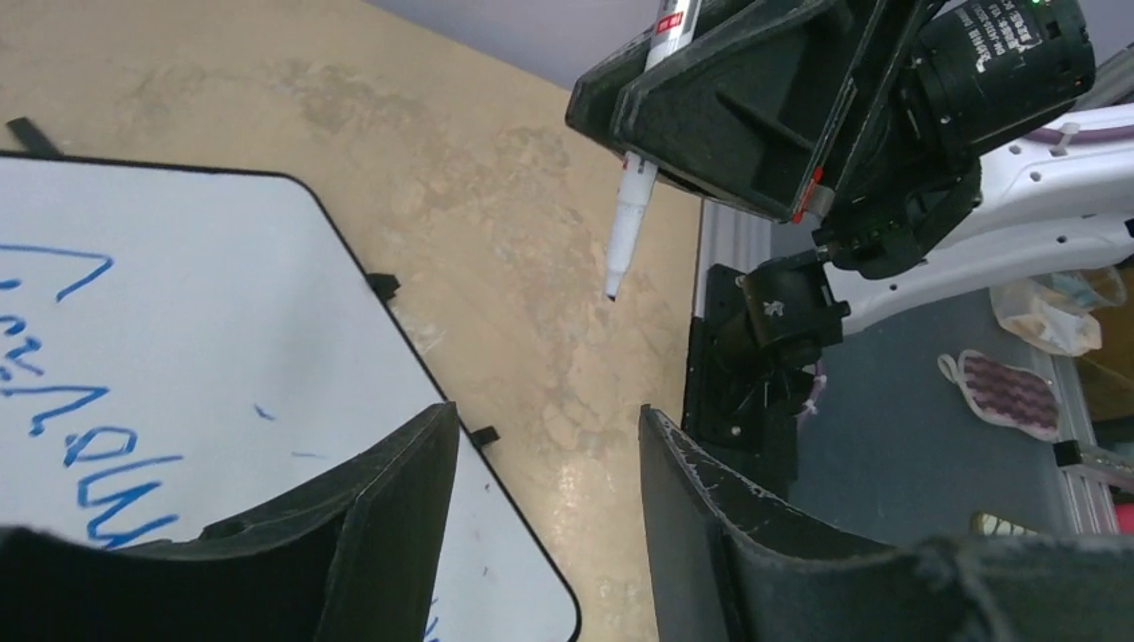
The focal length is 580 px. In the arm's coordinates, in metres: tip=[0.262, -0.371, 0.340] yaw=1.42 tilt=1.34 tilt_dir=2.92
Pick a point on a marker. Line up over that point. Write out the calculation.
Marker: at (671, 36)
Spot straight below the gripper: (429, 553)
Offset right in the image: about 0.016 m
Offset up in the image: about 0.086 m
Image right, in the arm's axes = (cos(yaw), sin(yaw)) = (cos(1.42), sin(1.42)) = (0.150, 0.989)
Image up, in the arm's axes = (-sin(yaw), cos(yaw)) = (-0.989, 0.150)
Move = offset right * image right + offset up * image up = 0.016 * (0.150, 0.989) + 0.086 * (-0.989, 0.150) = (-0.083, 0.029) m
New position = tip + move = (0.262, -0.371) + (-0.083, 0.029) = (0.179, -0.342) m
Length of the move = sqrt((-0.083)^2 + 0.029^2) = 0.088 m
Lined up already (within 0.02 m)? 0.088 >= 0.02, so no
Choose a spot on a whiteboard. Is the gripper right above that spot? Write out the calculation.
Whiteboard: at (210, 364)
Spot straight below the gripper: (429, 553)
Offset right in the image: about -0.141 m
Offset up in the image: about 0.080 m
Image right, in the arm's axes = (cos(yaw), sin(yaw)) = (cos(1.42), sin(1.42)) = (0.150, 0.989)
Image up, in the arm's axes = (-sin(yaw), cos(yaw)) = (-0.989, 0.150)
Move = offset right * image right + offset up * image up = -0.141 * (0.150, 0.989) + 0.080 * (-0.989, 0.150) = (-0.100, -0.127) m
New position = tip + move = (0.262, -0.371) + (-0.100, -0.127) = (0.162, -0.498) m
Length of the move = sqrt((-0.100)^2 + (-0.127)^2) = 0.162 m
Lined up (within 0.02 m)? 0.162 >= 0.02, so no
